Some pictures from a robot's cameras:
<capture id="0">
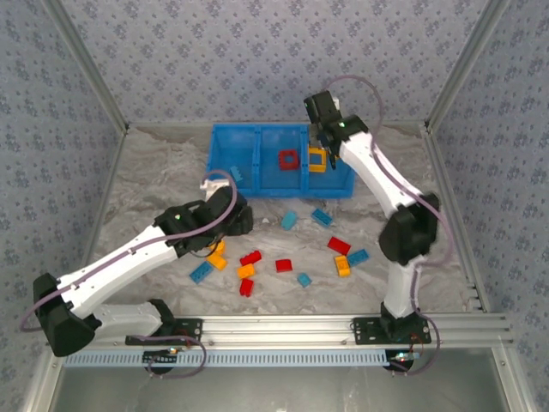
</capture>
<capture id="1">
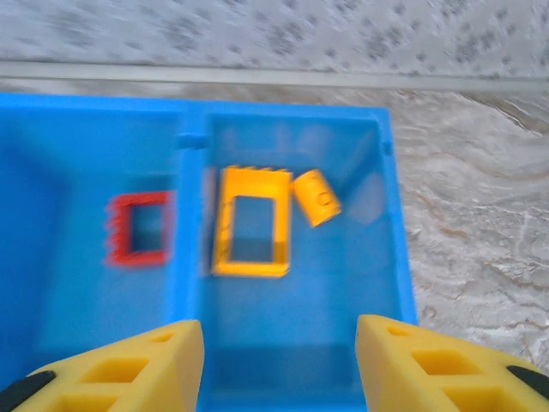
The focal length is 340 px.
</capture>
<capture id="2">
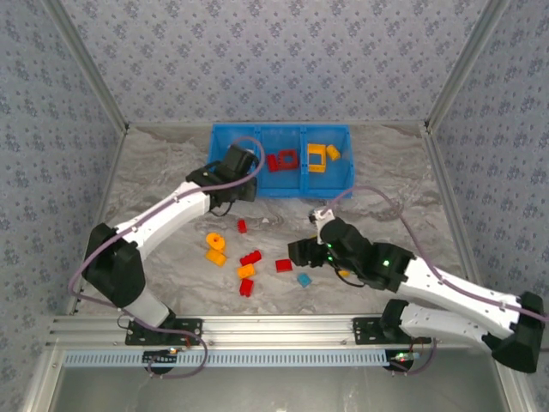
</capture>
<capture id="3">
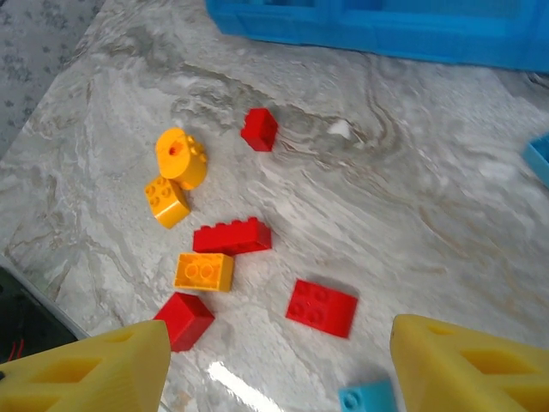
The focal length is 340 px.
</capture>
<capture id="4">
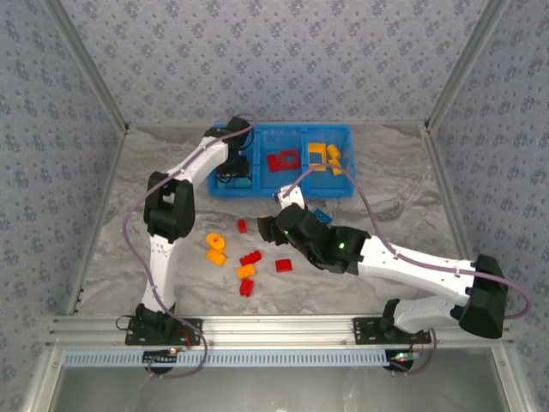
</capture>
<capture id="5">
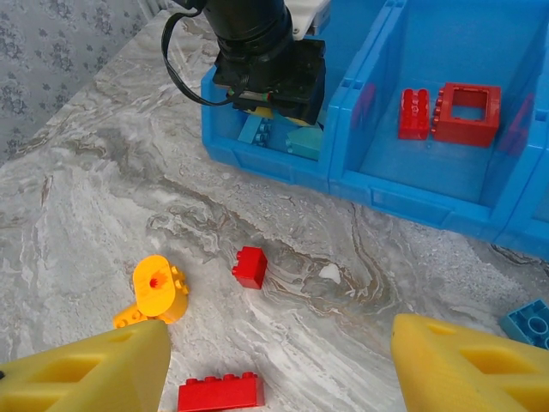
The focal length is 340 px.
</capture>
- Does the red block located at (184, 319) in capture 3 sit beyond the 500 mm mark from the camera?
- No
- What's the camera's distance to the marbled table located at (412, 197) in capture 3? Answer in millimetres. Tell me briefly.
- Roughly 269 mm from the viewpoint.
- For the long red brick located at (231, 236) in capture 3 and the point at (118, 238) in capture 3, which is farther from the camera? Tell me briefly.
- The point at (118, 238) in capture 3, it's more distant.
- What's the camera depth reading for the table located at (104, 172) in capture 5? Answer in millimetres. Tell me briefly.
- Approximately 461 mm.
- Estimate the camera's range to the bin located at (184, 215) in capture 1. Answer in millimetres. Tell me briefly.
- Approximately 225 mm.
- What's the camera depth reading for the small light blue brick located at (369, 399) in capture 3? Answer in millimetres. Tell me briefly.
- Roughly 210 mm from the viewpoint.
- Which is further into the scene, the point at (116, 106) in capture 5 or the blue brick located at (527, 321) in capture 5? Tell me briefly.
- That would be the point at (116, 106) in capture 5.
